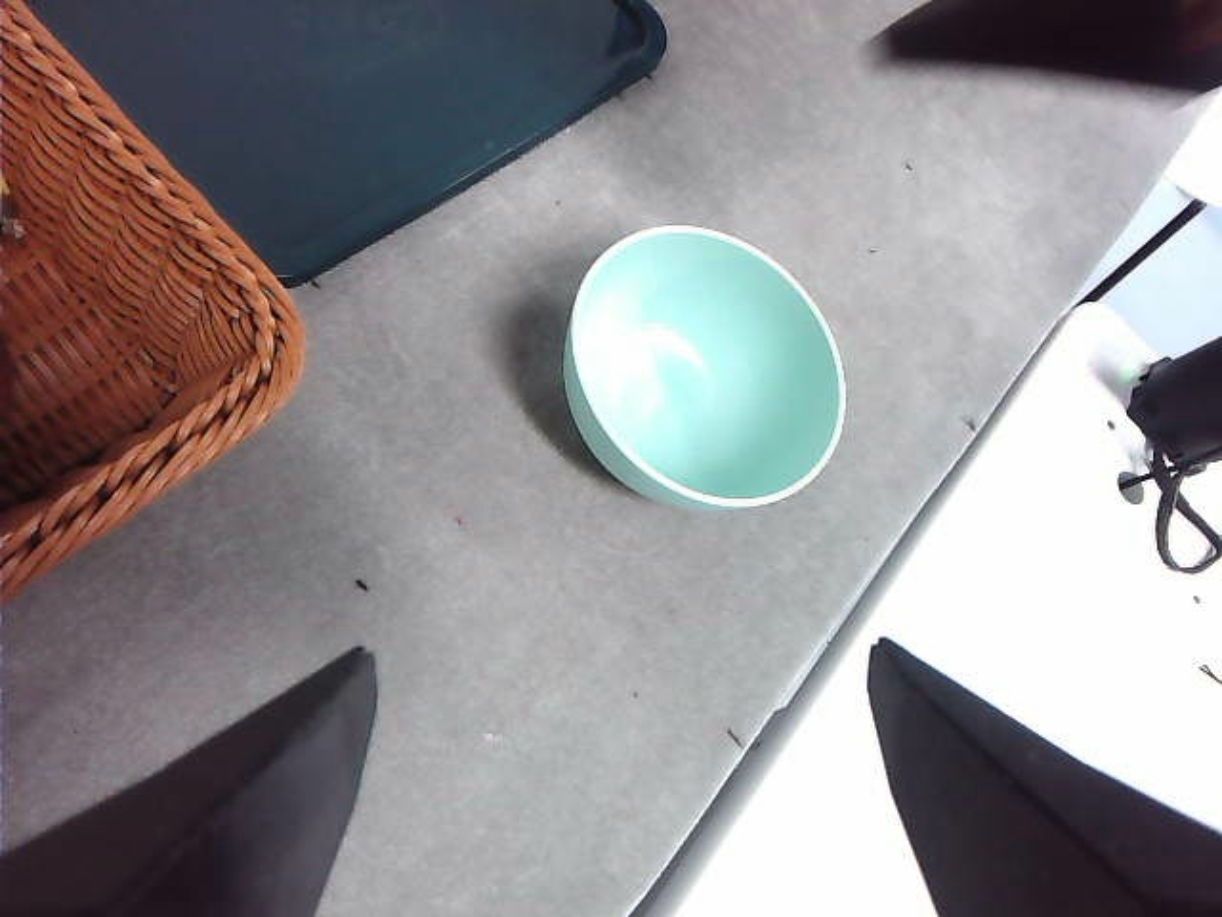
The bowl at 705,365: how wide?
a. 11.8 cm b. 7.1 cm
a
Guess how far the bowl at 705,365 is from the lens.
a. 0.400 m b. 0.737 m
a
